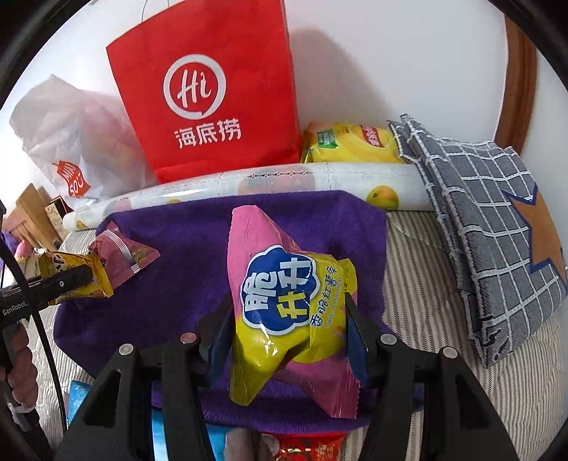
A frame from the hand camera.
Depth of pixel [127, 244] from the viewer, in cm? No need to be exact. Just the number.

20

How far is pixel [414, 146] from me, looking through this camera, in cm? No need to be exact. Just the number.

21

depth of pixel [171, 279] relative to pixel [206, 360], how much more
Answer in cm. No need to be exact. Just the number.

14

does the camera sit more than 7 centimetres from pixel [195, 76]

yes

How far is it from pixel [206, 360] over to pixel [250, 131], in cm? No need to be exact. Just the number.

24

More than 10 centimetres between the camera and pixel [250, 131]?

yes

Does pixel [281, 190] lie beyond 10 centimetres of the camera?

yes

